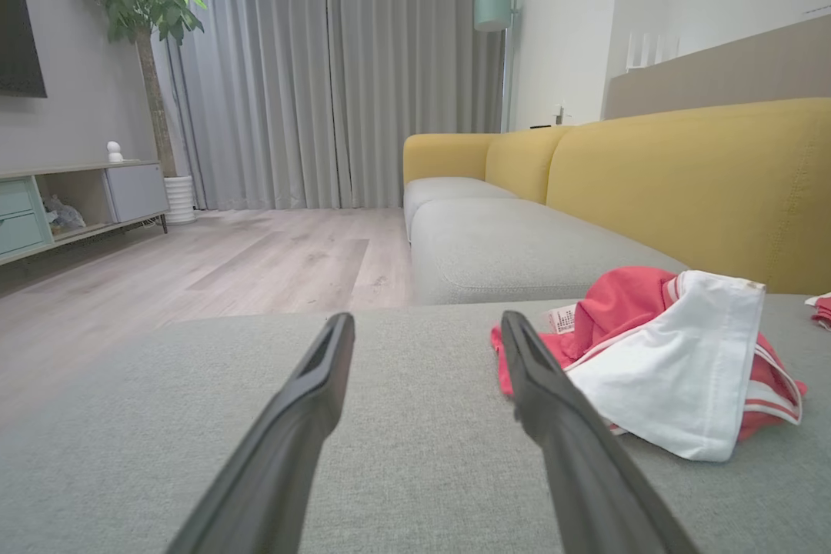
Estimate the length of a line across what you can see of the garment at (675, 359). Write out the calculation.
Physical span ≈ 15.7 cm
Edge pixels: (630, 267), (725, 459)
Span in pixels = √((725 − 630)² + (459 − 267)²) = 214 px
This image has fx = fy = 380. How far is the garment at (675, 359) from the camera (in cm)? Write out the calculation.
Distance = focal length × physical span / span in pixels = 380 × 15.7 / 214 = 27.9 cm
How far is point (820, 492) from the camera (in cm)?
22.0
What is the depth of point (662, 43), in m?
1.669
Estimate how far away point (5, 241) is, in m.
1.484
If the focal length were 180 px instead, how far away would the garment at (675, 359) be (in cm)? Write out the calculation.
Distance = focal length × physical span / span in pixels = 180 × 15.7 / 214 = 13.2 cm
